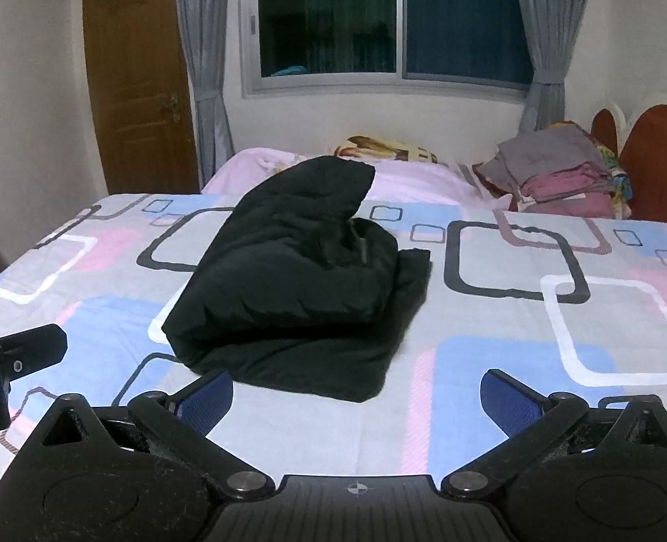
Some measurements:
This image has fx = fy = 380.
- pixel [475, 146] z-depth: 1.905 meters
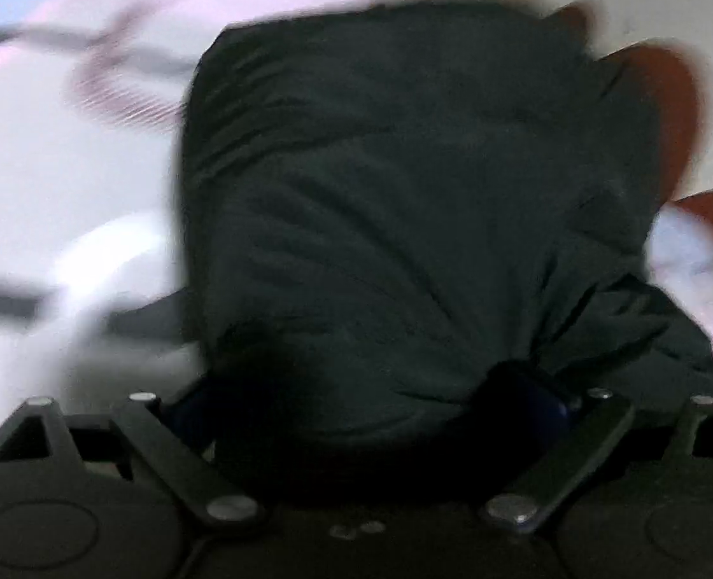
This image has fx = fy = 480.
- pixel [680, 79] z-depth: 1.185 meters
